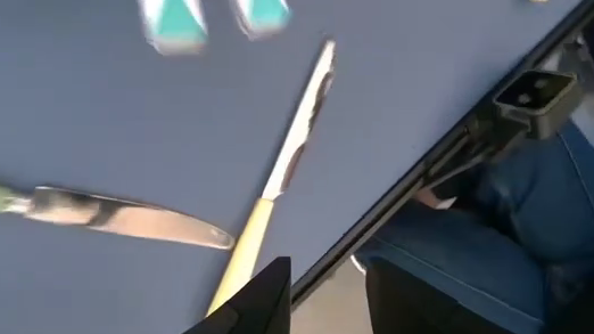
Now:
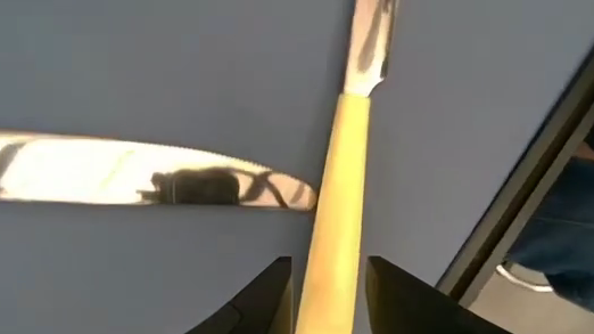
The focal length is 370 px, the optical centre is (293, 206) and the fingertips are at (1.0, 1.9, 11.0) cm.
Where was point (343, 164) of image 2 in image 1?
[251, 235]
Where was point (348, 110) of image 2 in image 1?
[261, 206]
